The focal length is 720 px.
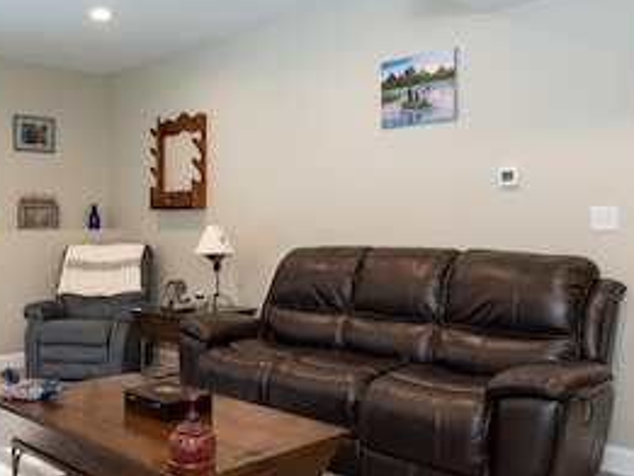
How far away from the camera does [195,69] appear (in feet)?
18.8

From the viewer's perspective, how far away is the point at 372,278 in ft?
13.1

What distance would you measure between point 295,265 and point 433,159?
40.2 inches

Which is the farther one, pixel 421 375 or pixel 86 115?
pixel 86 115

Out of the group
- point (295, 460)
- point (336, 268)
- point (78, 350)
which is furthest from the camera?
point (78, 350)

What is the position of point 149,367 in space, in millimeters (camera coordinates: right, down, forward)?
(-1332, 1023, 5468)

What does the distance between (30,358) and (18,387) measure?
97.6 inches

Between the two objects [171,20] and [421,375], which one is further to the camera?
[171,20]

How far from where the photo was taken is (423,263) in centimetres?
387

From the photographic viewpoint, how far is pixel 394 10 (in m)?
4.41

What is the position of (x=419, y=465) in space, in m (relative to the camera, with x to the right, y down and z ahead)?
(0.40, 0.93, 2.95)

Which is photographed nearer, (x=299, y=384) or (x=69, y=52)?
(x=299, y=384)

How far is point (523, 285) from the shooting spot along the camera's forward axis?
3.47m

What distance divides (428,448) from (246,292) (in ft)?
8.78

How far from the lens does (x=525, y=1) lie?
389 cm

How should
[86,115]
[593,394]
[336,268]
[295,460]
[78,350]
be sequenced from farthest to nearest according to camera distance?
[86,115]
[78,350]
[336,268]
[593,394]
[295,460]

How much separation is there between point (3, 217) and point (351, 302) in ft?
11.4

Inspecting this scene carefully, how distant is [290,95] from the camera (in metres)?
5.01

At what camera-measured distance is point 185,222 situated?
231 inches

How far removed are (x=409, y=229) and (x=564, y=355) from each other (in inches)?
53.5

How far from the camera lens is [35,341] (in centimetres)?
499

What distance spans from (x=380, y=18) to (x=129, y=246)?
2754 mm

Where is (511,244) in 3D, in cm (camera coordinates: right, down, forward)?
(101, 4, 397)
